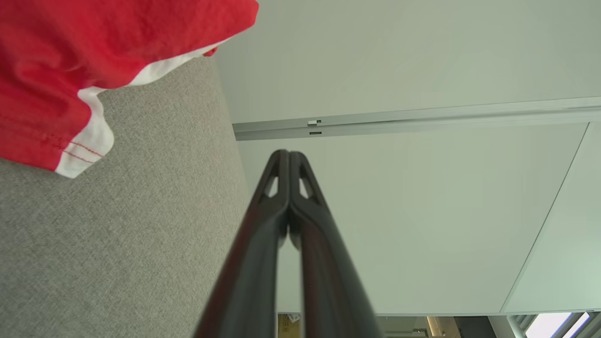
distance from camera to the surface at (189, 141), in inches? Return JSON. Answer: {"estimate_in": 11}
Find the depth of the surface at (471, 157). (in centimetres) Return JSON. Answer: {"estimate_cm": 71}
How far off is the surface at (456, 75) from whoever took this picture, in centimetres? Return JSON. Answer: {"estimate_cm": 61}
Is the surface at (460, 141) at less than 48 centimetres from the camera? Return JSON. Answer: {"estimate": false}
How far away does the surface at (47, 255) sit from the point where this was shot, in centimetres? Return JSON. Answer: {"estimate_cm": 14}
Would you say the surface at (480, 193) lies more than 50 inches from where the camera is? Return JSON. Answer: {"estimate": false}
